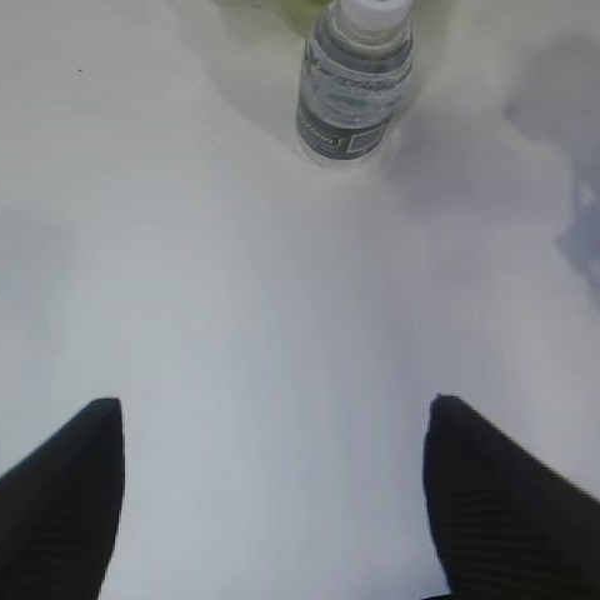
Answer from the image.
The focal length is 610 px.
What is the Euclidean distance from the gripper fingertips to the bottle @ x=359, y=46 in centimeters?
22.5 cm
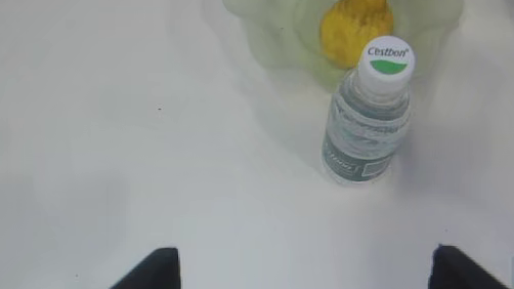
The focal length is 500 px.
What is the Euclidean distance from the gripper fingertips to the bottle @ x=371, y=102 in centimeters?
21.7 cm
